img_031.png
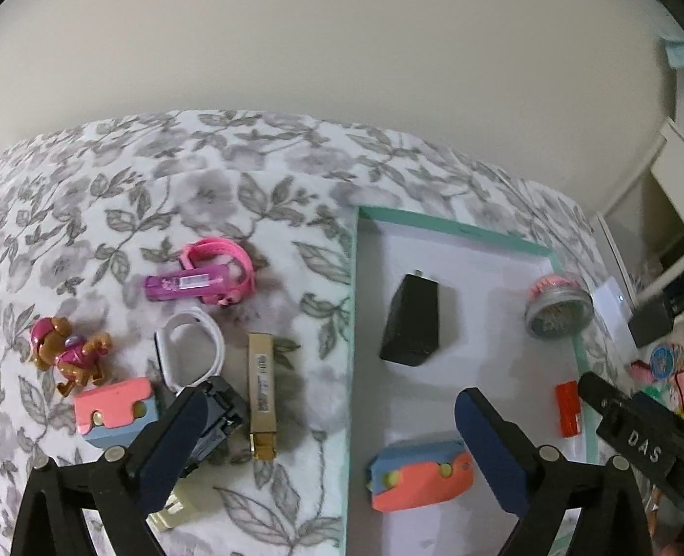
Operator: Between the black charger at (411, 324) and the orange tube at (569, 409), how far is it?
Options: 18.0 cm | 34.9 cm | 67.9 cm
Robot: 18.0 cm
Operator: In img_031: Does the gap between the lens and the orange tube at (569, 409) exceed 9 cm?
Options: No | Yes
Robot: Yes
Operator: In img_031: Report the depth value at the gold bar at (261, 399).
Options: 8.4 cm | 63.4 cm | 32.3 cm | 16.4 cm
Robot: 16.4 cm
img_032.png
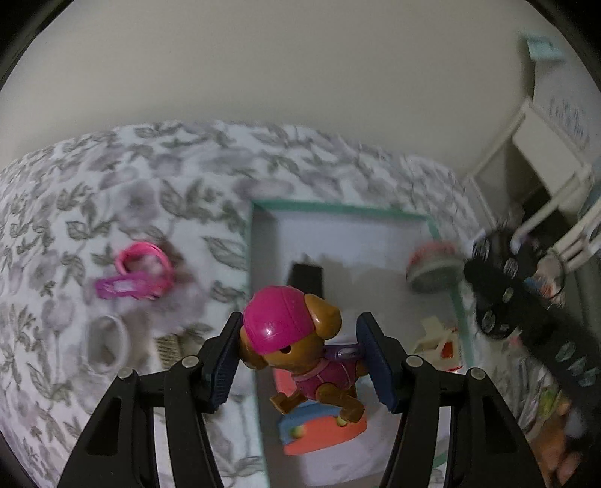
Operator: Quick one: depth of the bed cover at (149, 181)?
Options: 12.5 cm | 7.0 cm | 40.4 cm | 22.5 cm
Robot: 22.5 cm
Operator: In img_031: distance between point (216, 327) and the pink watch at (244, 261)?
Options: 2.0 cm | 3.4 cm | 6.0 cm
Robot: 6.0 cm
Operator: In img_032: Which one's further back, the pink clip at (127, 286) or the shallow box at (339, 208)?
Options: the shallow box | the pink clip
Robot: the shallow box
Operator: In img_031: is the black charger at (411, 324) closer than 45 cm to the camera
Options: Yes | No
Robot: Yes
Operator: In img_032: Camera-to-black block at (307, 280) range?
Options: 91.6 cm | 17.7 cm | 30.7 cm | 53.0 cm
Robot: 17.7 cm
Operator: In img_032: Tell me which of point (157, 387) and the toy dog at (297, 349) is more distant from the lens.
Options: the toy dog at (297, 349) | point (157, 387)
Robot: the toy dog at (297, 349)
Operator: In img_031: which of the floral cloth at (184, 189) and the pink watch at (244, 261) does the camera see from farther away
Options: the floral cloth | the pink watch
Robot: the floral cloth
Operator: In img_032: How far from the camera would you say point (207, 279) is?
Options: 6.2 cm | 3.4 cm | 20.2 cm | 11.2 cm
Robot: 20.2 cm
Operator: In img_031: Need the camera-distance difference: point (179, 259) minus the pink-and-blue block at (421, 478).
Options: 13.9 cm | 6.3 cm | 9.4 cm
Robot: 6.3 cm
